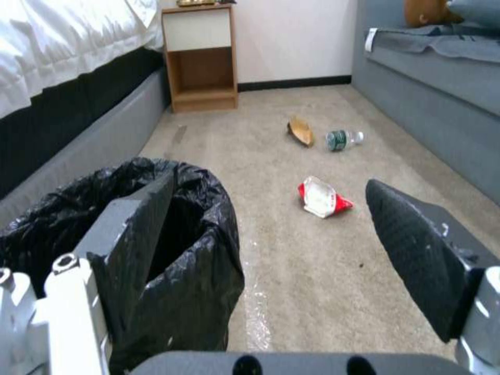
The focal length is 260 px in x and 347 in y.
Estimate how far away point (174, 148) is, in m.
1.18
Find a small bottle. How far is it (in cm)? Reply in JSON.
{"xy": [341, 139], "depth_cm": 104.7}
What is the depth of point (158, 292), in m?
0.22
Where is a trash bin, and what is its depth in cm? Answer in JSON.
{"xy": [171, 301], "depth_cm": 22.7}
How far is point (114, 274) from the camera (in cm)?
8.3
